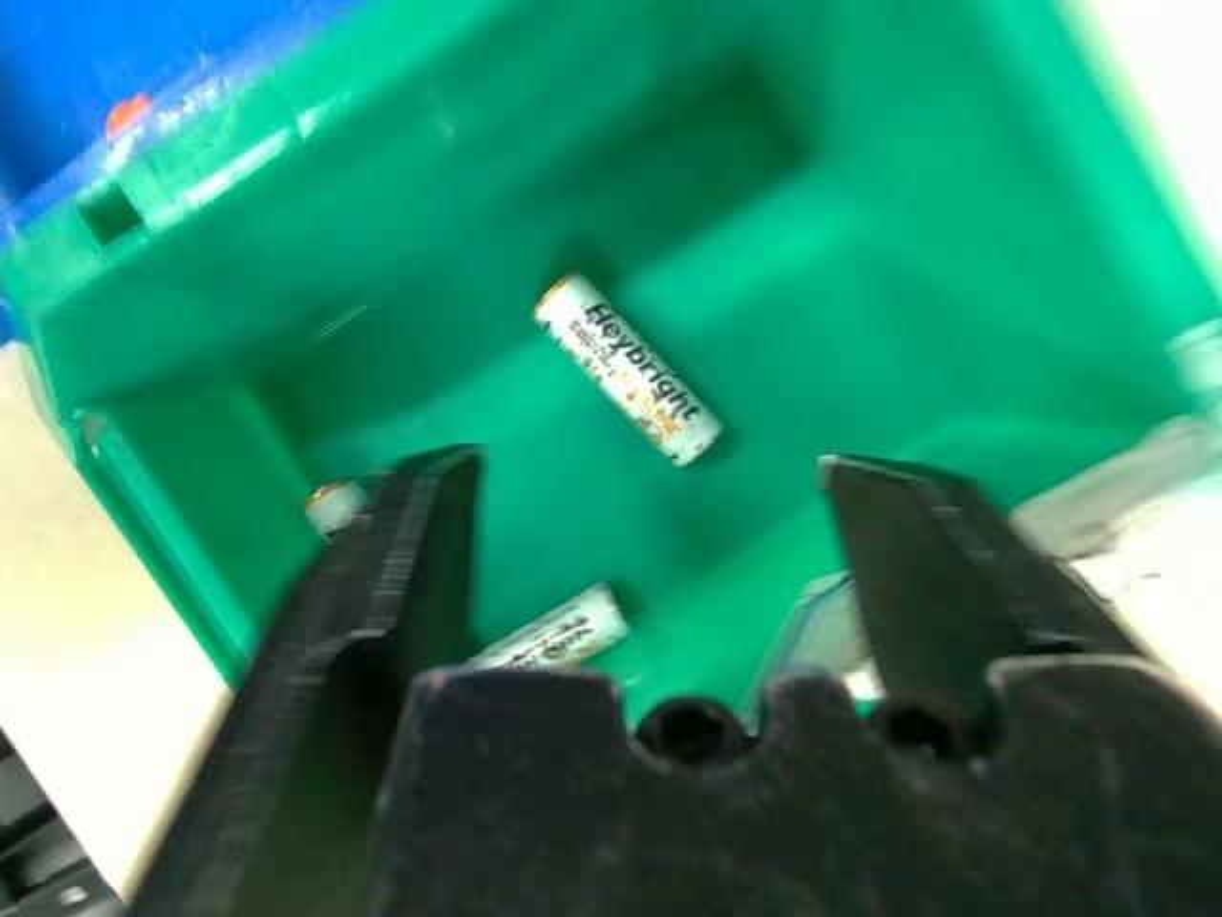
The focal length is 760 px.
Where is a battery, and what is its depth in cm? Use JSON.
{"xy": [575, 314], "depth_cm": 17.2}
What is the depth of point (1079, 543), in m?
0.092
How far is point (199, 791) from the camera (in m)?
0.060
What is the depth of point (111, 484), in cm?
14.0
